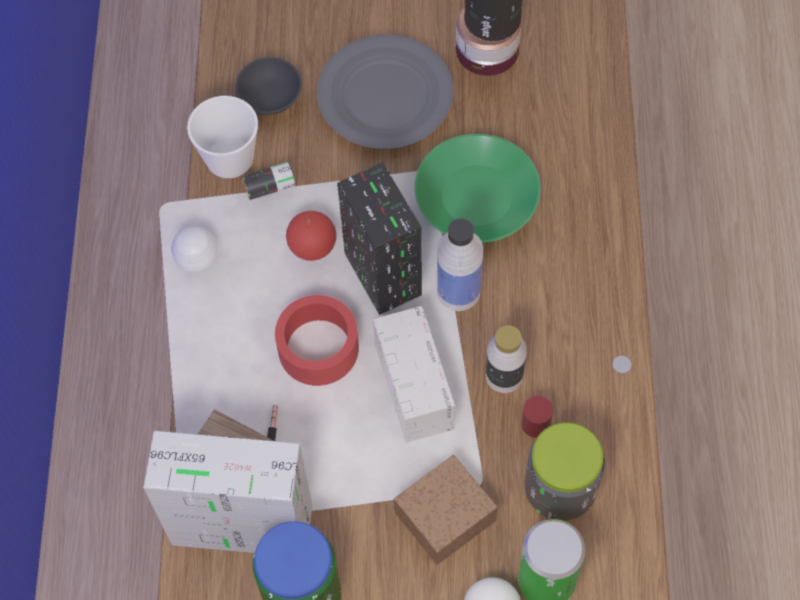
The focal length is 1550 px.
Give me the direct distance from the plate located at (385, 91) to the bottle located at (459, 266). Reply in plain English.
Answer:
As the crow flies, the plate located at (385, 91) to the bottle located at (459, 266) is 0.35 m.
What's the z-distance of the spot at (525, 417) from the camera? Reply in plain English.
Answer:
Measured from the camera, the spot at (525, 417) is 1.81 m away.
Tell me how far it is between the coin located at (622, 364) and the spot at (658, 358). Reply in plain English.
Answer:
In the real scene, the coin located at (622, 364) and the spot at (658, 358) are separated by 0.82 m, point to point.
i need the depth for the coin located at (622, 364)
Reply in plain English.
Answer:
From where the picture was taken, the coin located at (622, 364) is about 1.88 m away.
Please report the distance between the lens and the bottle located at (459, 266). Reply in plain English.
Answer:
Measured from the camera, the bottle located at (459, 266) is 1.82 m away.
